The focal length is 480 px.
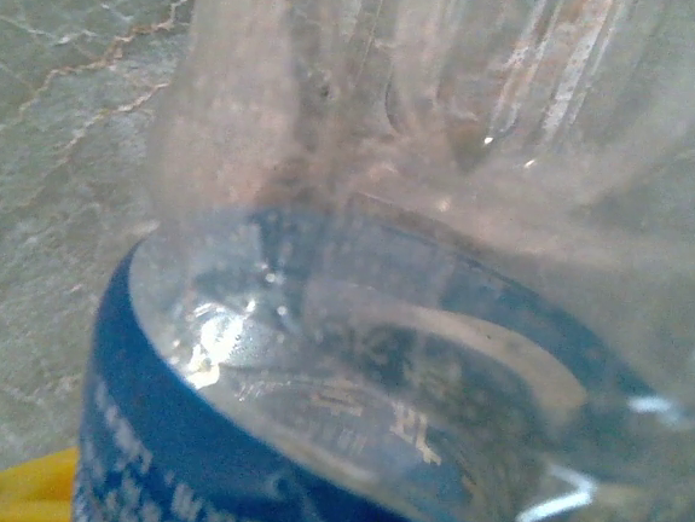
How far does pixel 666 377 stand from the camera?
10.0 cm

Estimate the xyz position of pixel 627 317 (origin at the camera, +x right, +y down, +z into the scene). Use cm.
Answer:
(5.6, 1.1, 9.7)

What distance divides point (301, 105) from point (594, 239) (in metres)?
0.06

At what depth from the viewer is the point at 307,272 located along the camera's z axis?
92mm

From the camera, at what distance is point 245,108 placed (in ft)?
0.29

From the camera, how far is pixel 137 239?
9.5 centimetres

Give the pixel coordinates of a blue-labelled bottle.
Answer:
(258, 447)

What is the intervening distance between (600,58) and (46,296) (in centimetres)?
11.9

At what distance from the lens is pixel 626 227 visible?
92mm

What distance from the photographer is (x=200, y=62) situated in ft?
0.28

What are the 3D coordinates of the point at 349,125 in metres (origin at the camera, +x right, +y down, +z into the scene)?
(0.000, -0.025, 0.088)

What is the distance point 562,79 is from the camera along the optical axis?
0.09 metres

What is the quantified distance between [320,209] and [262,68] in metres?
0.03

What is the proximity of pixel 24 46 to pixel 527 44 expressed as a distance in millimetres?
93

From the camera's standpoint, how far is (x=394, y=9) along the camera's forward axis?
84 millimetres
